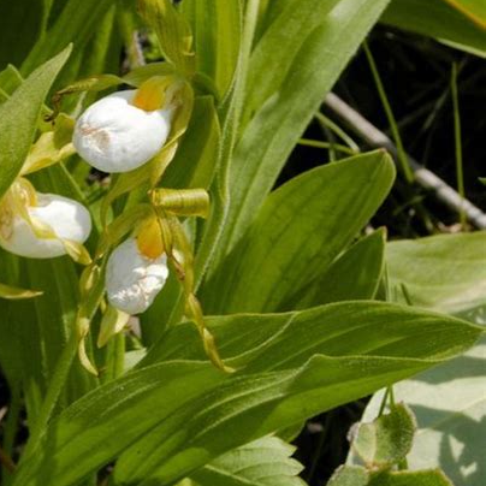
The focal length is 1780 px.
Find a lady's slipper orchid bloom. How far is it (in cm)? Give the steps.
Location: (125, 126)
Edges: (82, 158), (171, 93)
Span in pixels = sqrt((171 - 82)**2 + (158 - 93)**2) = 110 px
True span ~ 2.4 cm
Distance = focal length * true span / span in pixels = 1780 * 2.4 / 110 = 38.8 cm
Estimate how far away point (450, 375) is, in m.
0.514
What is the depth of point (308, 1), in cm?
47.7
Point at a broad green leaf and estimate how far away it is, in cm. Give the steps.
Location: (300, 233)
Edges: (208, 310), (386, 154)
Span in pixels = sqrt((386 - 208)**2 + (310 - 154)**2) = 237 px
True span ~ 6.5 cm
Distance = focal length * true span / span in pixels = 1780 * 6.5 / 237 = 48.8 cm
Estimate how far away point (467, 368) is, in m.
0.514
